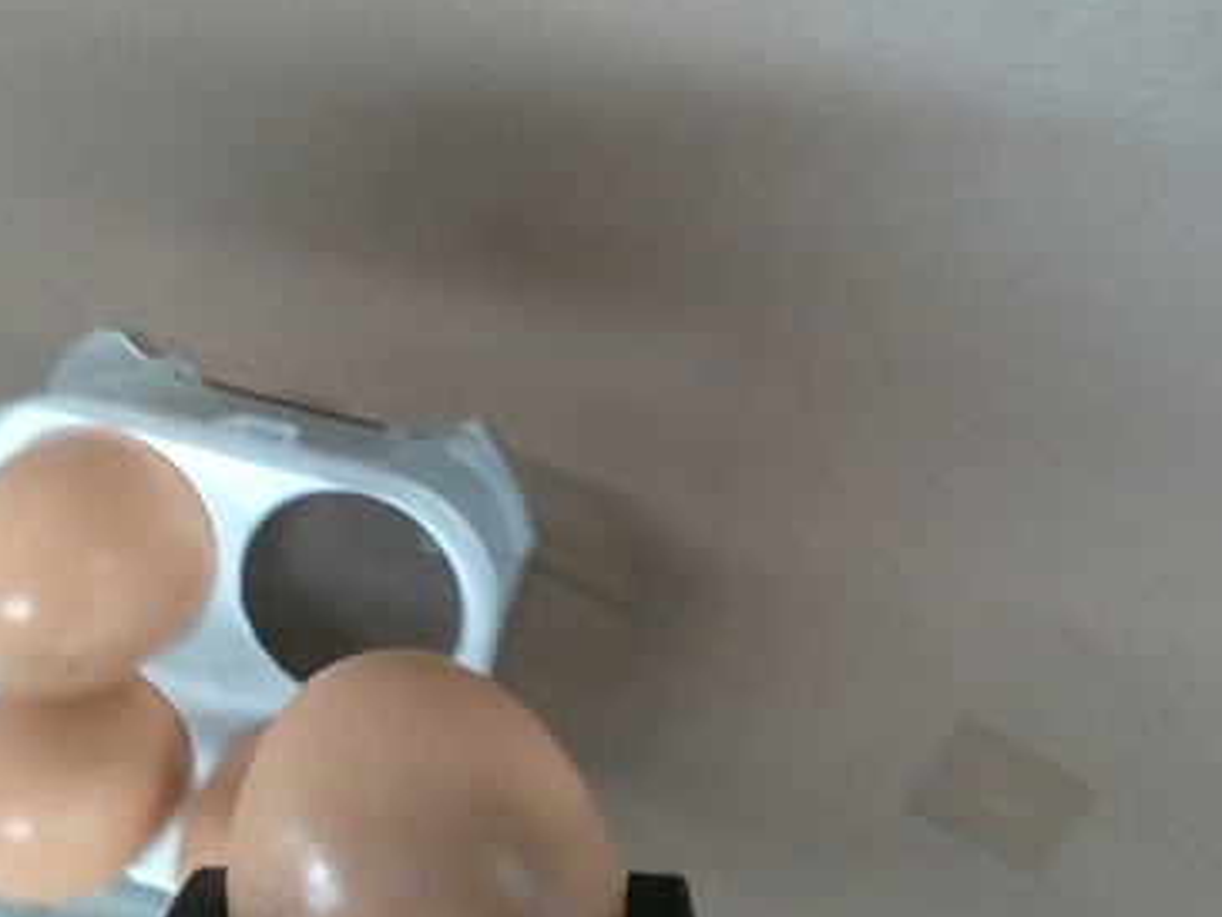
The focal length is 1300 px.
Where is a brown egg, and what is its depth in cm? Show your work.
Location: (78, 559)
Endpoints: (0, 471), (141, 659)
Span in the image = √((141 - 0)² + (659 - 471)²) = 235 px
Real span ≈ 4.0 cm
Distance from the camera = focal length × real span / span in the image = 1300 × 4.0 / 235 = 22.1 cm
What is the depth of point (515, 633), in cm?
25.7
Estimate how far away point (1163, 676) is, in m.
0.233
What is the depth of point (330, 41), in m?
0.228
